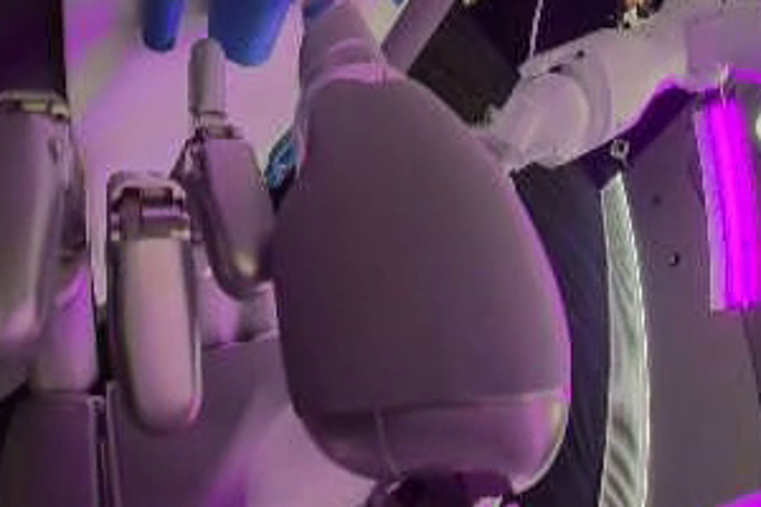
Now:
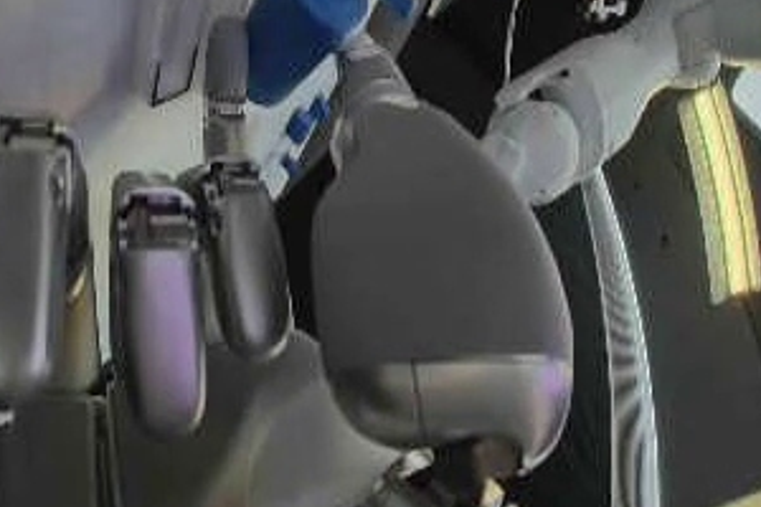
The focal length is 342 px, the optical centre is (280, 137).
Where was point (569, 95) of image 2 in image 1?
[583, 72]
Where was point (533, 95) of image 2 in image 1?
[554, 69]
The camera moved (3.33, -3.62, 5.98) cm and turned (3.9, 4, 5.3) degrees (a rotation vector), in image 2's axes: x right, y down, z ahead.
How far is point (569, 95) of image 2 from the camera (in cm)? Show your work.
Same point in image 1: (583, 72)
Lens distortion: too large to triangulate
Depth: about 27.6 cm
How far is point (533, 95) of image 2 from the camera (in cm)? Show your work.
Same point in image 1: (554, 69)
Lens distortion: too large to triangulate
Depth: about 30.7 cm
